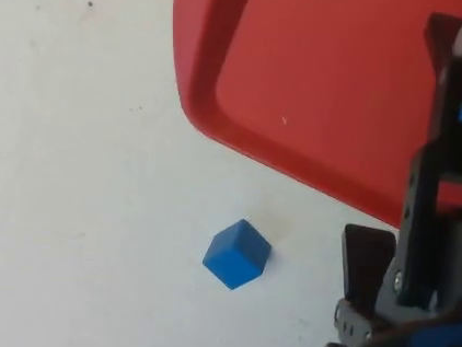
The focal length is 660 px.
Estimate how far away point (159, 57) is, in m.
0.380
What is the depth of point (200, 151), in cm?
41.3
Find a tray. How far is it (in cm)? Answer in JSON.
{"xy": [335, 71], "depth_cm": 36.7}
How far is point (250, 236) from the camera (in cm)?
43.5
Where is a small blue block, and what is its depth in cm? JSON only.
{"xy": [237, 254], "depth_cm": 41.9}
